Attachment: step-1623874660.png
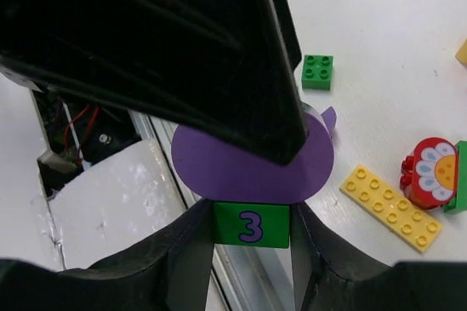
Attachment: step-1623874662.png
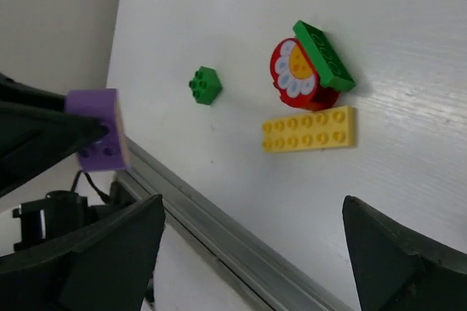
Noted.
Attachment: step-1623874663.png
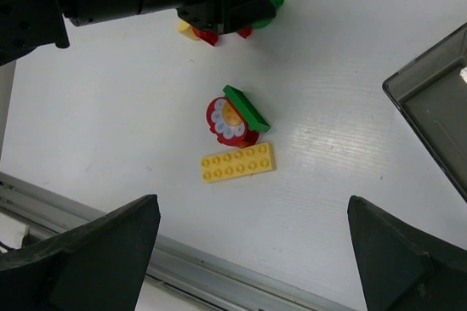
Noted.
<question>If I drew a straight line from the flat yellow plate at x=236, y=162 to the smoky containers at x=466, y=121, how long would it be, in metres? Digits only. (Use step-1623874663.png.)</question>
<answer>0.239</answer>
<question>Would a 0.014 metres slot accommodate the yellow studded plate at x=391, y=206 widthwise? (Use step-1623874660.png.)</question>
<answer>No.</answer>
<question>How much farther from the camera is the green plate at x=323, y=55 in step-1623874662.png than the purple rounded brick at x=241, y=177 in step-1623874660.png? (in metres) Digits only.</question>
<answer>0.128</answer>
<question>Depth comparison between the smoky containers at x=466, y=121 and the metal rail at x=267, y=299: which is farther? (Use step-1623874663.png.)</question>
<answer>metal rail</answer>
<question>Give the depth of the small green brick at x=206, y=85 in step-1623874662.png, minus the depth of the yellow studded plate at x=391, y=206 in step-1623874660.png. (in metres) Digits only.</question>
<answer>0.065</answer>
